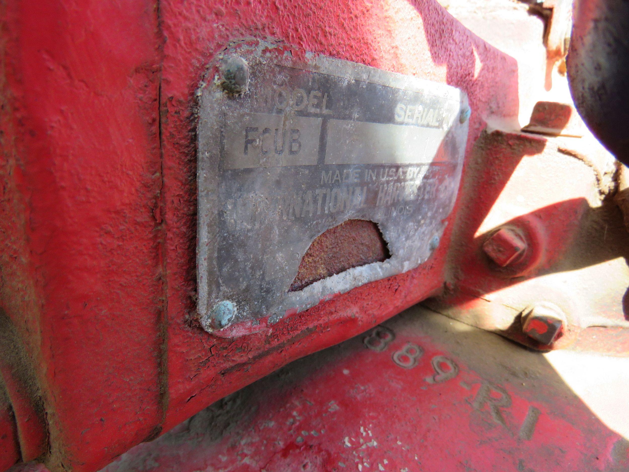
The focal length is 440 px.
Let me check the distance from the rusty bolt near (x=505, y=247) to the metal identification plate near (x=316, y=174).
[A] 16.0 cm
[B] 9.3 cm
[B]
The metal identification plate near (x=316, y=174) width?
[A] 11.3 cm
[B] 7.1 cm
[B]
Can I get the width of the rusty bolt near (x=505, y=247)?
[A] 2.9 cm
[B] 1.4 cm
[B]
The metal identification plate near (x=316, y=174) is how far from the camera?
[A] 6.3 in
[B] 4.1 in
[B]
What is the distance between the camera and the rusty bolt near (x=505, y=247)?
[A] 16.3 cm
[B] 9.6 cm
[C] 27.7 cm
[A]
